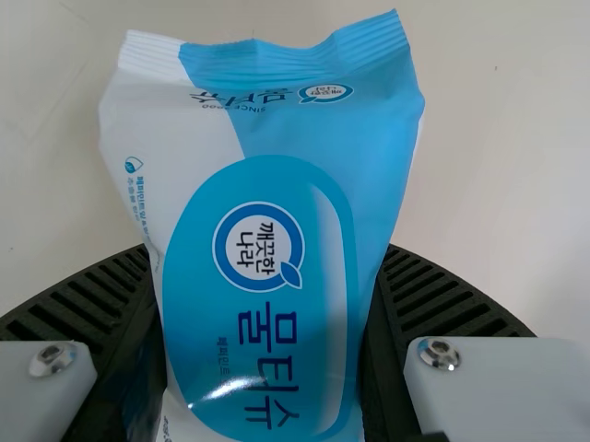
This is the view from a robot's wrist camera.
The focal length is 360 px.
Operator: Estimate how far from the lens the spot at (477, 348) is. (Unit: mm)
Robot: 66 millimetres.
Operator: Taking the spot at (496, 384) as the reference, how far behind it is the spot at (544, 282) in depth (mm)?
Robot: Roughly 125 millimetres farther from the camera.
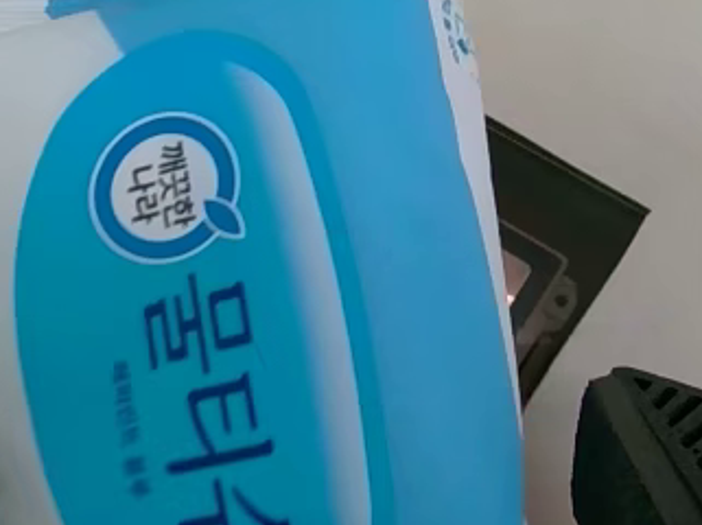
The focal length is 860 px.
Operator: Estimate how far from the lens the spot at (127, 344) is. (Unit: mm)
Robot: 105 millimetres.
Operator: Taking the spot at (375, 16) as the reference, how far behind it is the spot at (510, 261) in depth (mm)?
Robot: Roughly 43 millimetres farther from the camera.
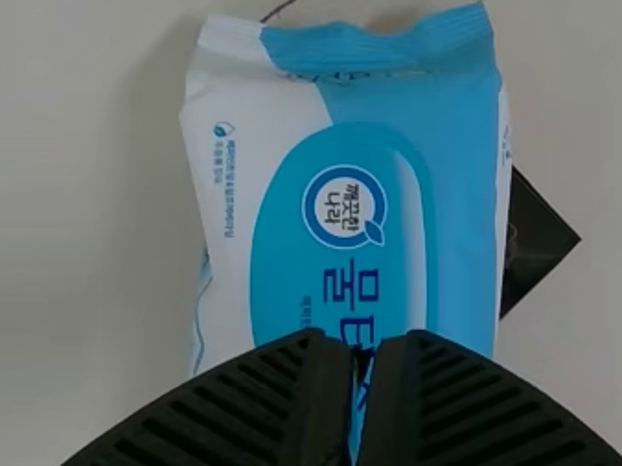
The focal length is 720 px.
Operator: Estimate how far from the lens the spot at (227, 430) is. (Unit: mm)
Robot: 98 millimetres.
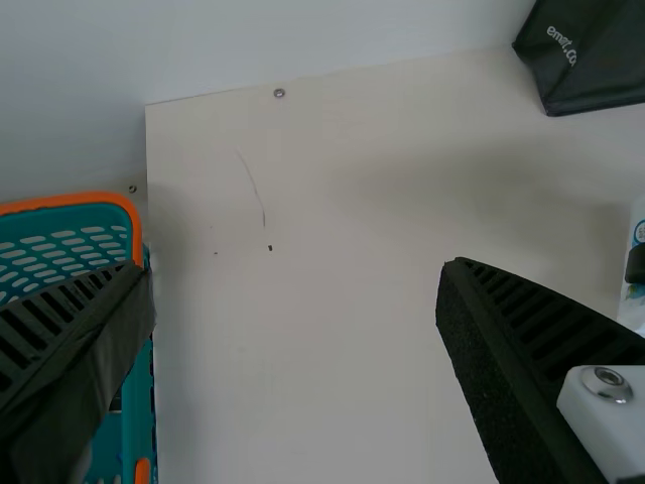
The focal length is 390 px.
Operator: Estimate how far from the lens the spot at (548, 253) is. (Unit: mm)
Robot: 405 millimetres.
